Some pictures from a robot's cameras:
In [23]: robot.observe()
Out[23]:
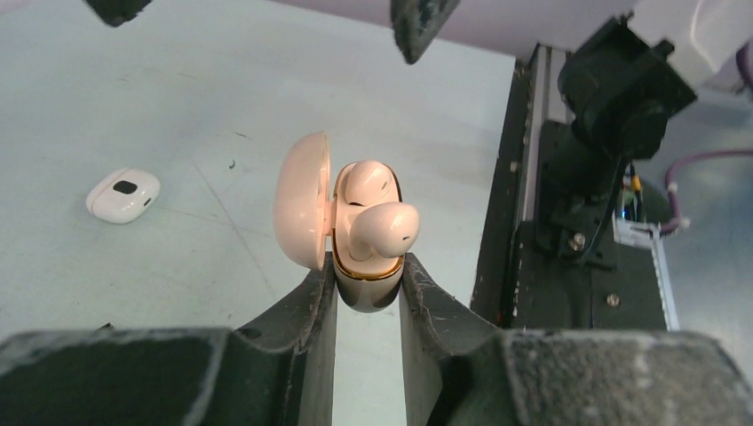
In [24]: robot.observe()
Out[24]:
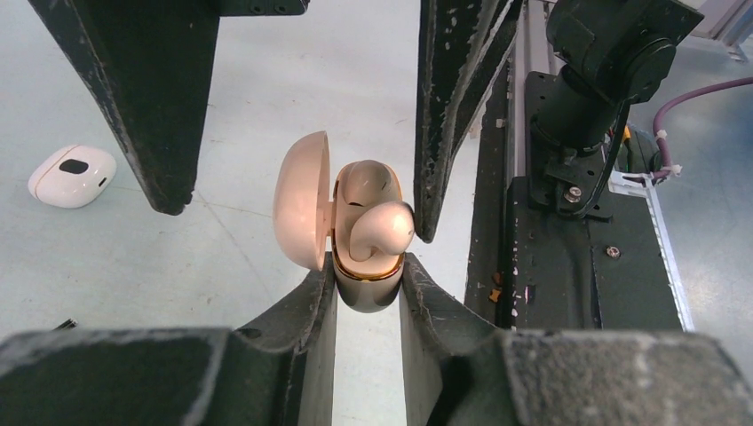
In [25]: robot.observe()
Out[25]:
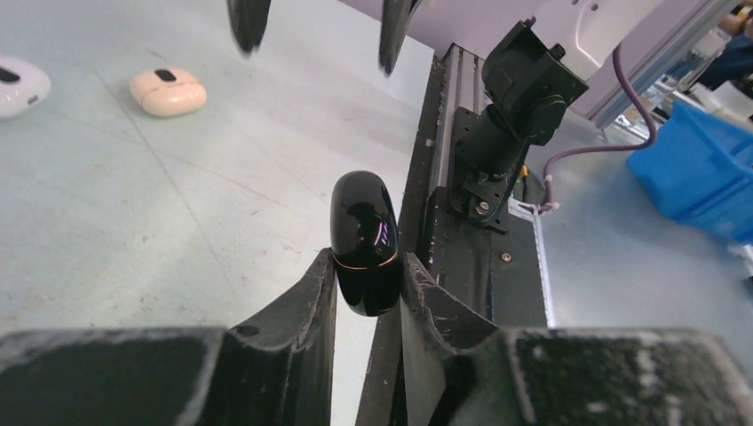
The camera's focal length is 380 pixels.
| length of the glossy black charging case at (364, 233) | 54 millimeters |
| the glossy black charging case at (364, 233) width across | 22 millimeters |
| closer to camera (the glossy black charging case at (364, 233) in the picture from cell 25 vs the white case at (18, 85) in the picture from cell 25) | the glossy black charging case |
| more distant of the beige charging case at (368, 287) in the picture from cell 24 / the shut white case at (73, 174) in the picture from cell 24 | the shut white case |
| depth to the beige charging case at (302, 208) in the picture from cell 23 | 105 millimeters |
